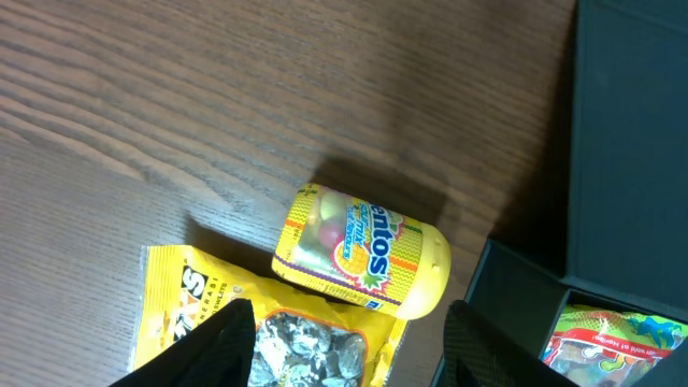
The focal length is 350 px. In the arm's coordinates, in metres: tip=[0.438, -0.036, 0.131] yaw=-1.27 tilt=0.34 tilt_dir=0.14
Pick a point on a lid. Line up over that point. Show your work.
Lid: pixel (627, 262)
Going straight down, the gripper lands at: (335, 240)
Error right in the image ≈ 0.139 m
Error up in the image ≈ -0.005 m
Image right, in the arm's axes = (cos(yaw), sin(yaw)) = (cos(-1.27), sin(-1.27)) = (0.296, -0.955)
Image up, in the arm's axes = (-sin(yaw), cos(yaw)) = (0.955, 0.296)
Move = error right × image right + error up × image up = 0.139 × (0.296, -0.955) + (-0.005) × (0.955, 0.296) = (0.036, -0.134) m
Target = tip + move = (0.438, -0.036) + (0.036, -0.134) = (0.474, -0.170) m
Distance to move = √(0.036² + (-0.134)²) = 0.139 m
Lined up before moving (within 0.02 m)? 0.139 ≥ 0.02, so no
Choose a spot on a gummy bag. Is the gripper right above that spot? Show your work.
Gummy bag: pixel (328, 343)
Going straight down, the gripper lands at: (335, 240)
Error right in the image ≈ -0.003 m
Error up in the image ≈ -0.071 m
Image right, in the arm's axes = (cos(yaw), sin(yaw)) = (cos(-1.27), sin(-1.27)) = (0.296, -0.955)
Image up, in the arm's axes = (-sin(yaw), cos(yaw)) = (0.955, 0.296)
Move = error right × image right + error up × image up = -0.003 × (0.296, -0.955) + (-0.071) × (0.955, 0.296) = (-0.069, -0.018) m
Target = tip + move = (0.438, -0.036) + (-0.069, -0.018) = (0.369, -0.054) m
Distance to move = √((-0.069)² + (-0.018)²) = 0.071 m
Lined up (within 0.02 m)? 0.071 ≥ 0.02, so no
